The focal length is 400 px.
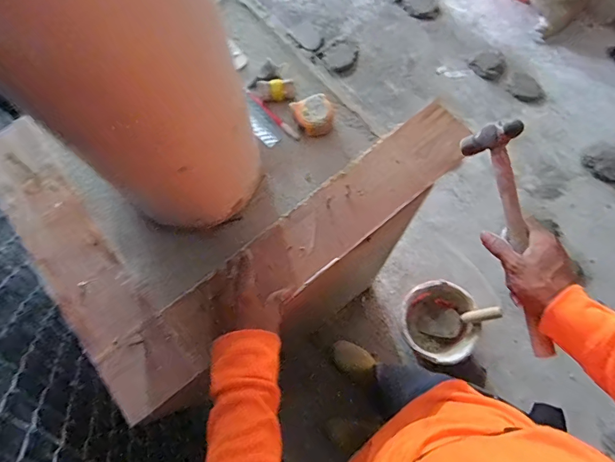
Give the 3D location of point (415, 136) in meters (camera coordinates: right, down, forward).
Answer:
(0.171, -0.149, 0.636)

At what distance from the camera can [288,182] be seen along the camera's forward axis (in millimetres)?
647

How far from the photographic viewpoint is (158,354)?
560 millimetres

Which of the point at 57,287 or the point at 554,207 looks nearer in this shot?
the point at 57,287

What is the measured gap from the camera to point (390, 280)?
1407 millimetres

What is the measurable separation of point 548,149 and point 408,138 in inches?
46.55

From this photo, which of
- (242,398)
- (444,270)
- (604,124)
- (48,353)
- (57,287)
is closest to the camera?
(242,398)

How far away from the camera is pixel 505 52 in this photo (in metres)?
1.632

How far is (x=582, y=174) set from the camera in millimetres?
1491

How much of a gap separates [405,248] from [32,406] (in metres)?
1.133

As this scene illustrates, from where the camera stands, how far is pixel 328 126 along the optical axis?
0.641 m

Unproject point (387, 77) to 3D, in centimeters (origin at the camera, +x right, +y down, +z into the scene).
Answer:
(32.7, -62.7, 164.8)

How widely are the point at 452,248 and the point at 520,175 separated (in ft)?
1.258

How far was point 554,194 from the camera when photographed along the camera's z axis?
1467 millimetres

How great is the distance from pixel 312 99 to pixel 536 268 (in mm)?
410

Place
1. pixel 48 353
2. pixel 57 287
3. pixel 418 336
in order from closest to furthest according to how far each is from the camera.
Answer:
1. pixel 57 287
2. pixel 48 353
3. pixel 418 336

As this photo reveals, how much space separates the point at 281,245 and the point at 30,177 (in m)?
0.422

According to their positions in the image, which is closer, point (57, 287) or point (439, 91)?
point (57, 287)

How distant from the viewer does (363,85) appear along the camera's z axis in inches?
64.82

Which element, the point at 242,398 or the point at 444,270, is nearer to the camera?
the point at 242,398

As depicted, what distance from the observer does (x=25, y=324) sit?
28.40 inches

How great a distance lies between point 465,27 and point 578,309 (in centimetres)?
155.5

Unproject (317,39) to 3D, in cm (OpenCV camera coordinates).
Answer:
(4.2, -81.0, 170.1)
